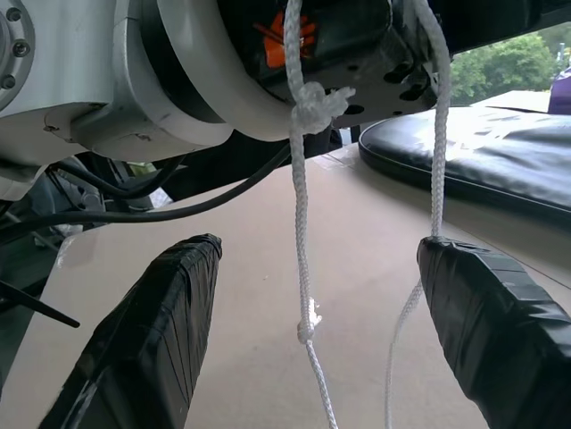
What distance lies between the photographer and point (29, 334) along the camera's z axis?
0.300 meters

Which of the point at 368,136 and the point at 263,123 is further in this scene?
the point at 368,136

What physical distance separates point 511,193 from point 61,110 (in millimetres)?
312

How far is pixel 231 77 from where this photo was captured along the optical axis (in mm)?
74

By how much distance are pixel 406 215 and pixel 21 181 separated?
0.287 metres

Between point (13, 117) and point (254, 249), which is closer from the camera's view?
point (13, 117)

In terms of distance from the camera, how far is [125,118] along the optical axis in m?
0.097

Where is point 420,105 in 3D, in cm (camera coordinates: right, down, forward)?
(3.1, -2.5, 7.8)

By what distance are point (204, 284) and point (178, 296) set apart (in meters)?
0.019

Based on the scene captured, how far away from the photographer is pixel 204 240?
0.095 meters

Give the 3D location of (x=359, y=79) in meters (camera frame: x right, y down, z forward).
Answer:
(0.015, -0.026, 0.066)

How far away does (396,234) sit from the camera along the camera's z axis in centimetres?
30.0

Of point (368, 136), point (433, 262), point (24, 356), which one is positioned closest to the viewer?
point (433, 262)

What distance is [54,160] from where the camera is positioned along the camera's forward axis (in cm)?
13.5

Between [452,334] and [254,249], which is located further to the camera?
[254,249]

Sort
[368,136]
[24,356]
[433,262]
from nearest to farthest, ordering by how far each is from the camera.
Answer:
1. [433,262]
2. [24,356]
3. [368,136]

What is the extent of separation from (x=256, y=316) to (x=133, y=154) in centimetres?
16.8

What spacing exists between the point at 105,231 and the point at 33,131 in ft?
1.247

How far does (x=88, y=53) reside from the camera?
96 millimetres

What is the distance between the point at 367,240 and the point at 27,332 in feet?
1.007

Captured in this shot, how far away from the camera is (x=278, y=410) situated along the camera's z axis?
18.6cm

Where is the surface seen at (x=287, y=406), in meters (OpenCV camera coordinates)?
(0.004, 0.102, 0.187)

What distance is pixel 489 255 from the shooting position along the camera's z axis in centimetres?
7.7
